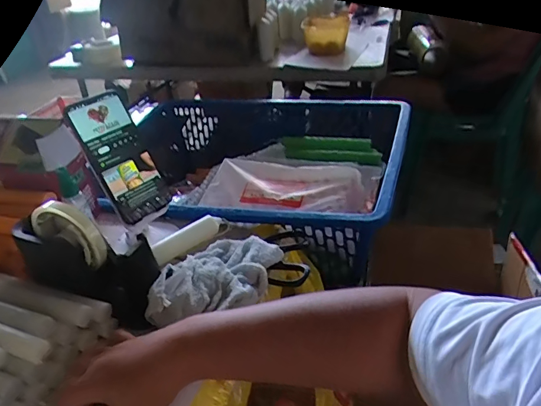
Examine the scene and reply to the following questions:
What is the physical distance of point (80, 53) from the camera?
5.191ft

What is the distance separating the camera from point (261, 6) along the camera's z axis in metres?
1.390

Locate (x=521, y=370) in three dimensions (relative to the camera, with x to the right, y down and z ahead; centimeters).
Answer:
(14.3, 9.6, 24.5)

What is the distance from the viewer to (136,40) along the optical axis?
1.463 meters

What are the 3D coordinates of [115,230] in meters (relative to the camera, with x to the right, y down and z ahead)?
(-0.233, 0.041, 0.646)

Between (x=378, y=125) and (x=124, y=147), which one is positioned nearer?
(x=124, y=147)

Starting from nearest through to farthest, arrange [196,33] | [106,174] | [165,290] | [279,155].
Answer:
[165,290]
[106,174]
[279,155]
[196,33]

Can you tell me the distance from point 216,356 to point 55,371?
0.198 meters

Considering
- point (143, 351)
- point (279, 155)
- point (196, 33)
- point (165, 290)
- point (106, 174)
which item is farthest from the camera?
point (196, 33)

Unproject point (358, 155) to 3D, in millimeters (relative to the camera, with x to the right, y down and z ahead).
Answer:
(176, -95, 862)

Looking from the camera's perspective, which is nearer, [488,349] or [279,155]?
[488,349]

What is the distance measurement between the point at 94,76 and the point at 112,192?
128.8 cm

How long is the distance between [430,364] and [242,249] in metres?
0.294

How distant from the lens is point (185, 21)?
1.450m

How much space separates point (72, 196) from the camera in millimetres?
565

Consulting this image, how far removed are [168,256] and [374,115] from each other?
0.495 m

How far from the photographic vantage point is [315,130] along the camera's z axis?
0.964 m

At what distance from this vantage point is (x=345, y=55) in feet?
4.311

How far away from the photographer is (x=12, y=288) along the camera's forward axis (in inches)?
19.43

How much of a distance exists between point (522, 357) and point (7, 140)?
2.250ft

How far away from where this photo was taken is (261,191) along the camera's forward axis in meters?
0.755

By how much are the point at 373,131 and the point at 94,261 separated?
0.609 meters

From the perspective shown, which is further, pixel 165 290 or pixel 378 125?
pixel 378 125
